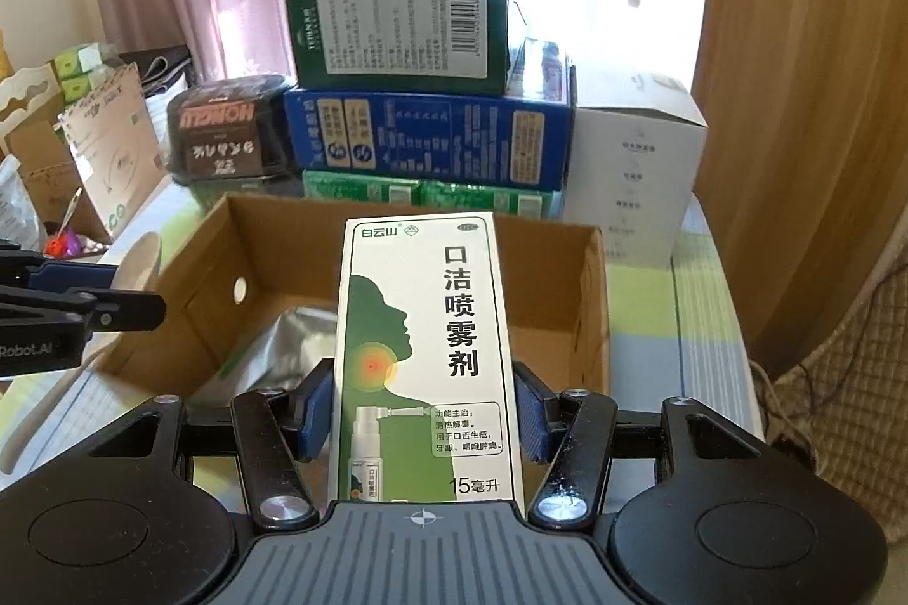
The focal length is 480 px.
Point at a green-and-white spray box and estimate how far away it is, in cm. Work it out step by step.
Position in the image: (424, 358)
Edges: (335, 355), (511, 360)
Size in the image = sqrt((511 - 335)**2 + (360 - 355)**2) = 176 px
Real size ~ 4.9 cm
Distance from the camera = focal length * real size / size in the image = 480 * 4.9 / 176 = 13.4 cm
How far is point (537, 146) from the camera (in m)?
0.392
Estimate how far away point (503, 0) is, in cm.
32.0
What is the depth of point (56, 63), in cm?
97.9
